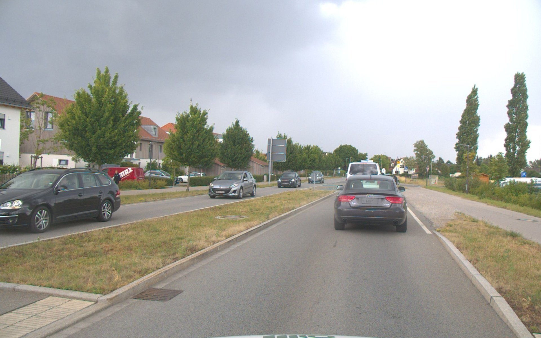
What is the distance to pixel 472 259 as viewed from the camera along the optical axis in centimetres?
743

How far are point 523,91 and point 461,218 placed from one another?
64.2m

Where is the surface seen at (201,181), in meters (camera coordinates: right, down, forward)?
(-8.65, 1.73, 53.94)

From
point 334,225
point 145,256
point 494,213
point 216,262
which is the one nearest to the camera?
point 145,256

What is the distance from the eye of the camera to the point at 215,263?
7520 millimetres

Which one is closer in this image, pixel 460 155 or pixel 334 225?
pixel 334 225

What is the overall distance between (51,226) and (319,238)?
632cm

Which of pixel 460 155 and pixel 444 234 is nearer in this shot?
pixel 444 234

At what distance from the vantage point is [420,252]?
8.66 metres

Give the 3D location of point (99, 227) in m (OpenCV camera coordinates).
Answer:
(-4.48, 1.50, 11.63)

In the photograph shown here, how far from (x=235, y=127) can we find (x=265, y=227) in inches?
1507

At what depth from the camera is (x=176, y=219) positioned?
13.0 m

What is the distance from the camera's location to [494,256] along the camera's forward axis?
7.83 meters

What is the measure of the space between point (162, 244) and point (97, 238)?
1513 mm

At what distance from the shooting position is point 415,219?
14.6 metres

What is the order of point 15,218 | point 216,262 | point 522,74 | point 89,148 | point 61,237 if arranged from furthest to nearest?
point 522,74 → point 89,148 → point 15,218 → point 61,237 → point 216,262

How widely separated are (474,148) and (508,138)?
526 centimetres

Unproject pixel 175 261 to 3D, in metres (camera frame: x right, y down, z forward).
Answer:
(-1.57, 1.43, 7.21)

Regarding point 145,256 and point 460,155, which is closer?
point 145,256

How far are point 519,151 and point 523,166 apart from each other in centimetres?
301

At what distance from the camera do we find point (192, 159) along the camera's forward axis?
36.5 meters

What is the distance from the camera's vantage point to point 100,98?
81.6ft

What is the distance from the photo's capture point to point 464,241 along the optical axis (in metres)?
9.25
